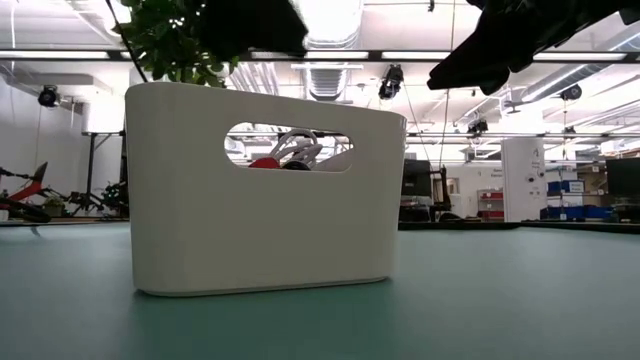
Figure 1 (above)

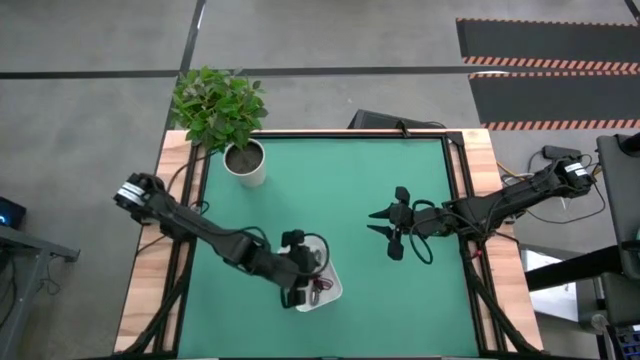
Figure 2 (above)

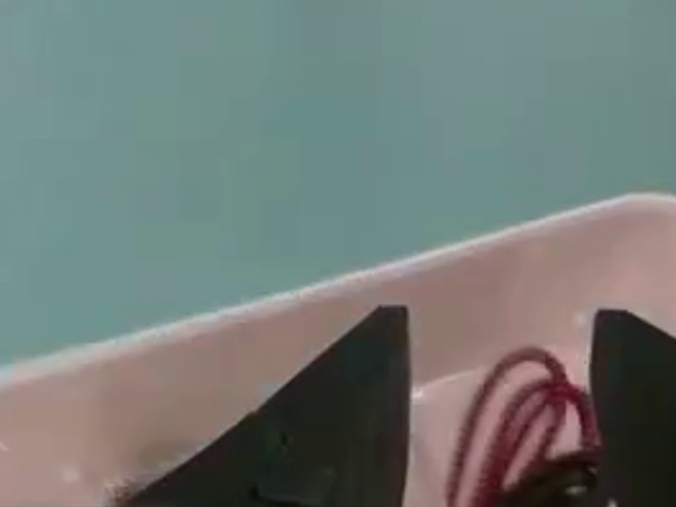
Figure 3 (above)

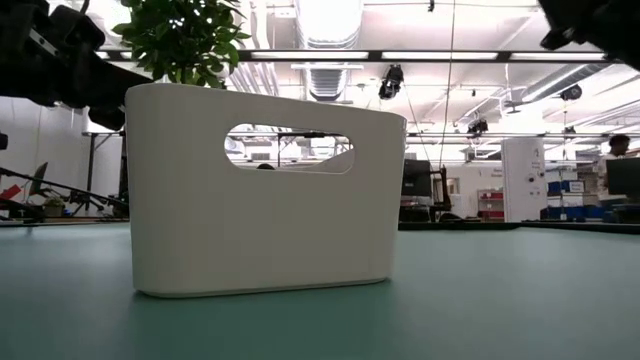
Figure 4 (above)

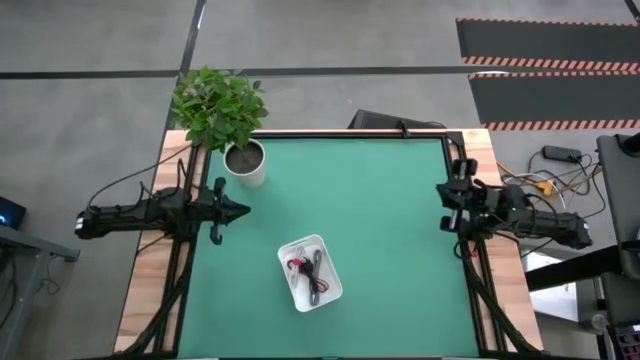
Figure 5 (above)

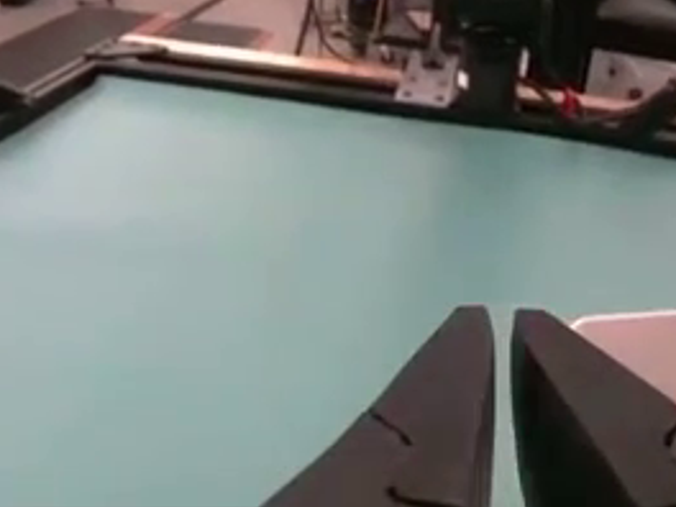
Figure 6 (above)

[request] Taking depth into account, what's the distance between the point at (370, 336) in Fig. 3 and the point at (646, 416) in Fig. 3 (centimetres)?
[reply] 3.1cm
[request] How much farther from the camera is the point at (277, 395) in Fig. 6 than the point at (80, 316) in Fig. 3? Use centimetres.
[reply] 12.4cm
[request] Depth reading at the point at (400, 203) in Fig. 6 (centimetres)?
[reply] 59.7cm
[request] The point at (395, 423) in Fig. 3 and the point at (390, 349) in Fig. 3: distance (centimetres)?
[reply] 0.9cm
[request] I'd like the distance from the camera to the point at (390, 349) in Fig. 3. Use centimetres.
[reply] 9.1cm
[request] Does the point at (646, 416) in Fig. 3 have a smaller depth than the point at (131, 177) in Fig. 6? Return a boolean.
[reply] true
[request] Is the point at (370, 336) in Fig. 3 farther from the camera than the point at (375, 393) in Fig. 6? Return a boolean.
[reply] false
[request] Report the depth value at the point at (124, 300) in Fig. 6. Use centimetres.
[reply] 47.1cm
